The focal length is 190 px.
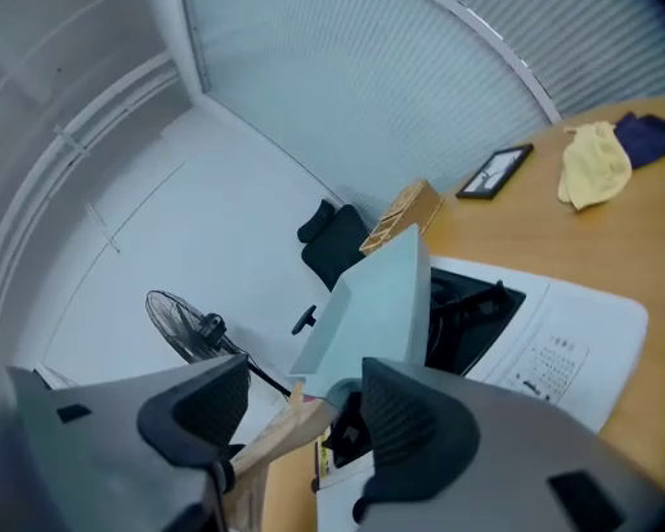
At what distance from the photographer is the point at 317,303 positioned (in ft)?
4.555

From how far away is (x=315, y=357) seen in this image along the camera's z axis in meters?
0.236

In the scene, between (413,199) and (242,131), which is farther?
(242,131)

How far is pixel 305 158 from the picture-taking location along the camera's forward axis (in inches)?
42.03

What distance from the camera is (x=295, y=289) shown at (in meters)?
1.339

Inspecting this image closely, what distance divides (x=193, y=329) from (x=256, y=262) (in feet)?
1.964

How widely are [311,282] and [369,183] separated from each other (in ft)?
2.540

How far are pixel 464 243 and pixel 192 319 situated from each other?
1039 millimetres

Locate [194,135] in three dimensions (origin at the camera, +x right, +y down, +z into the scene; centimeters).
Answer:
(-107.6, -105.4, 112.3)

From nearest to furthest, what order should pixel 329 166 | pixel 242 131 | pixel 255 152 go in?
pixel 329 166 < pixel 242 131 < pixel 255 152

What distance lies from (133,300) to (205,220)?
2.593 feet

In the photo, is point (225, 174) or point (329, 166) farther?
point (225, 174)

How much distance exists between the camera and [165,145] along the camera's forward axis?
103.9 centimetres

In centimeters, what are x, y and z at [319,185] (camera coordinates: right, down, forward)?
(-7.4, -51.4, 117.8)

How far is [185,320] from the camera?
29.08 inches

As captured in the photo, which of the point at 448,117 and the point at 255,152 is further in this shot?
the point at 255,152

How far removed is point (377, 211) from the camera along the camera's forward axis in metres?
1.083

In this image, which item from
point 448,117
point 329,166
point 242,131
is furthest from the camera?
point 242,131

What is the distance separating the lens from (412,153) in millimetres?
663

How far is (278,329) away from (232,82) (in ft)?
5.393

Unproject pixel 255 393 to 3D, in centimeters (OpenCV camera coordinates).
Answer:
(-53.3, 94.5, 120.6)

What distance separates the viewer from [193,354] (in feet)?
2.690

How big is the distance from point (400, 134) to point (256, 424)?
198.3 centimetres
